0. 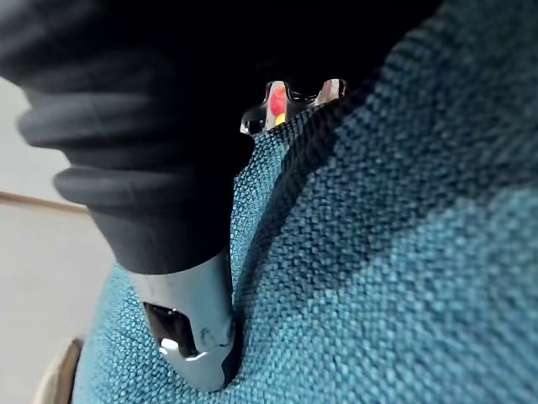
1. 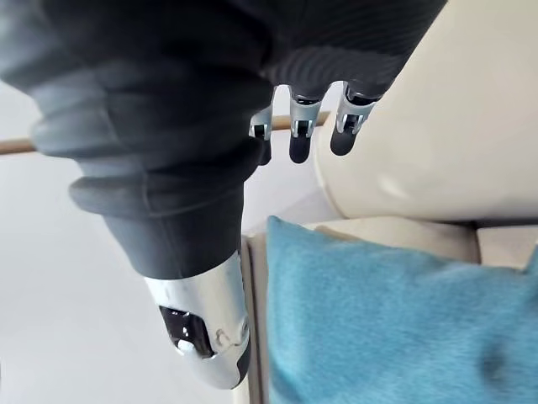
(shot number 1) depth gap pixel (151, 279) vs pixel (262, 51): 3.0 cm
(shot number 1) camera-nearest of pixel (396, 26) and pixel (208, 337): pixel (396, 26)
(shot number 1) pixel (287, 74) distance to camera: 7.6 cm
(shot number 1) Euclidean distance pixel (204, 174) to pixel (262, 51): 3.0 cm
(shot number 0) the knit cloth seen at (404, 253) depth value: 5.5 cm
